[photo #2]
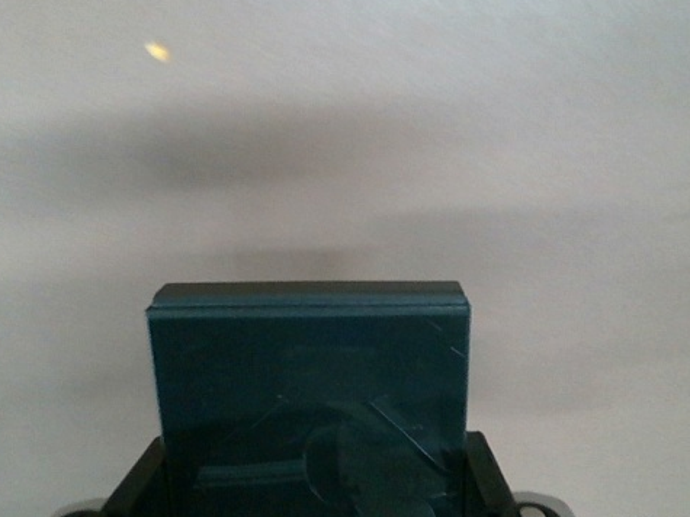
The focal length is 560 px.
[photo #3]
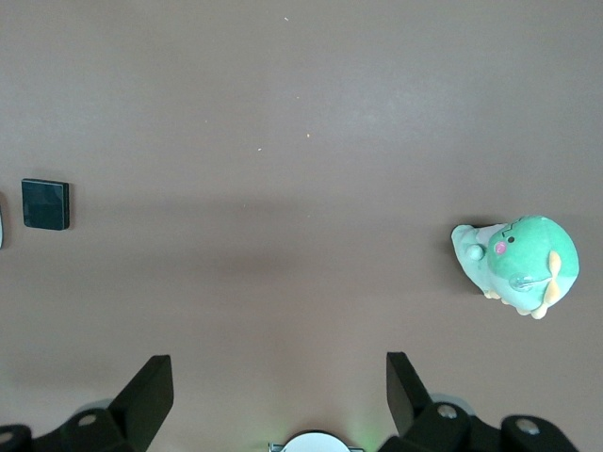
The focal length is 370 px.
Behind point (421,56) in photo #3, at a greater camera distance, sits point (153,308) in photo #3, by 0.113 m.
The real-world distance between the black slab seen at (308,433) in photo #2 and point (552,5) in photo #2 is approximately 0.153 m.
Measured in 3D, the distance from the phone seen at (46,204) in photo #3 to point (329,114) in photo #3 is 0.502 m.
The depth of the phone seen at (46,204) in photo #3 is 0.617 m.
